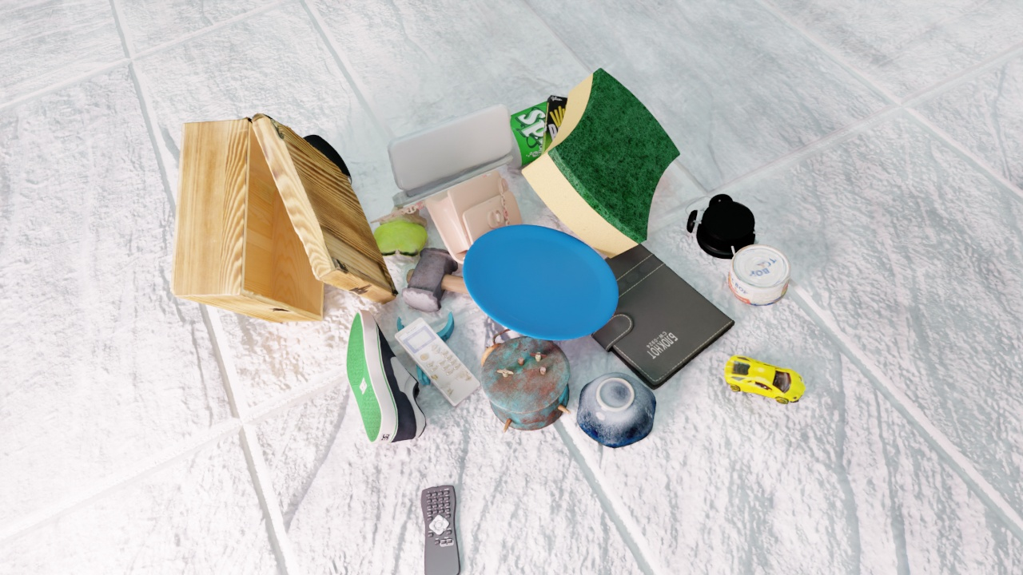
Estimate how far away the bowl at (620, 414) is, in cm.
98.1
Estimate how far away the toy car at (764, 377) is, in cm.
99.0
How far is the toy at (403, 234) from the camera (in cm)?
120.8
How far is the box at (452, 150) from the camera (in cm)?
117.3
